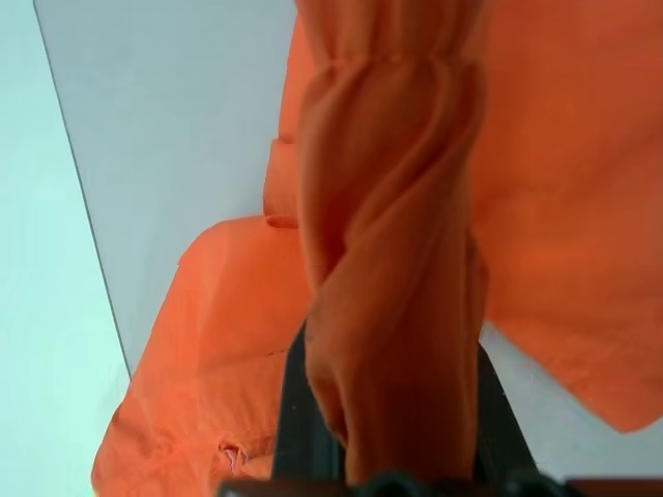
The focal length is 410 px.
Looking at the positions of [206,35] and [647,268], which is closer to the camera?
[647,268]

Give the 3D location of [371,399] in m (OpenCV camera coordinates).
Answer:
(0.007, 0.024, 0.065)

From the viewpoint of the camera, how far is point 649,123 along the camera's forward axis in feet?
0.47

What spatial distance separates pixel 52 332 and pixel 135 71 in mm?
210

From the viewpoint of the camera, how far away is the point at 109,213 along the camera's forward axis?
0.972 feet

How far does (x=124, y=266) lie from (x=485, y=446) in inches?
11.13

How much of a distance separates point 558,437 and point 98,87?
0.36 metres

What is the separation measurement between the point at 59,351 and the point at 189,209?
0.541ft

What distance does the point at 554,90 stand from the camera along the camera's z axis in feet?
0.49

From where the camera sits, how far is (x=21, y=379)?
33.3 cm

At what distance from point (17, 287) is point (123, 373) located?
13.5 centimetres

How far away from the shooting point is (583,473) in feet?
0.59

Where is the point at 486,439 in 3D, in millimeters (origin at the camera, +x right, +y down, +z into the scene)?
(25, 30, 64)

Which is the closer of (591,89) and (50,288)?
(591,89)

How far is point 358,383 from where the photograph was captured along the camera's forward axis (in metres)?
0.07

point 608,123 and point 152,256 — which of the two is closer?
point 608,123

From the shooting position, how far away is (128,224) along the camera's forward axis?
28.8 cm

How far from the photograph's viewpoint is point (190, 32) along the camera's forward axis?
271mm

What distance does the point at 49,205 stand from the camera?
0.32 m

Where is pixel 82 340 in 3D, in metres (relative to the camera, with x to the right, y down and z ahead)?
(-0.184, 0.069, 0.306)

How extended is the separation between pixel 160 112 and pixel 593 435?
309 mm
